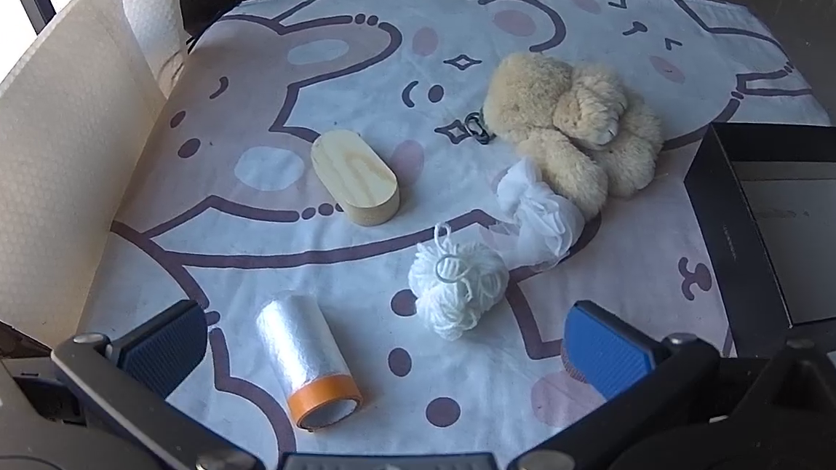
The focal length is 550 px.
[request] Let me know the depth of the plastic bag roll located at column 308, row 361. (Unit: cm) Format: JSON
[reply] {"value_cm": 31.0}
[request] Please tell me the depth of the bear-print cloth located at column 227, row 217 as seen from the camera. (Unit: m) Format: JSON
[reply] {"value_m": 0.440}
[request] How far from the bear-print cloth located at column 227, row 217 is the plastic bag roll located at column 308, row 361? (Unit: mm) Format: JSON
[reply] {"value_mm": 174}
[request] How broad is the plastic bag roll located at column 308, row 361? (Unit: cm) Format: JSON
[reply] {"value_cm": 4.1}
